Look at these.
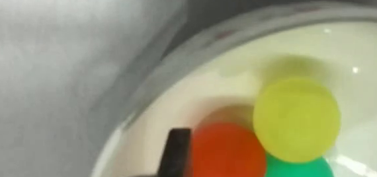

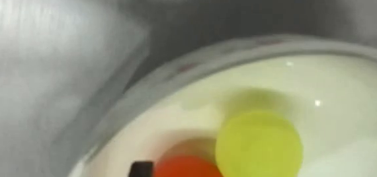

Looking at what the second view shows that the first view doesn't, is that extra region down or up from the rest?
up
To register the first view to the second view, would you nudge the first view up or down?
down
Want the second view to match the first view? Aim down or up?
down
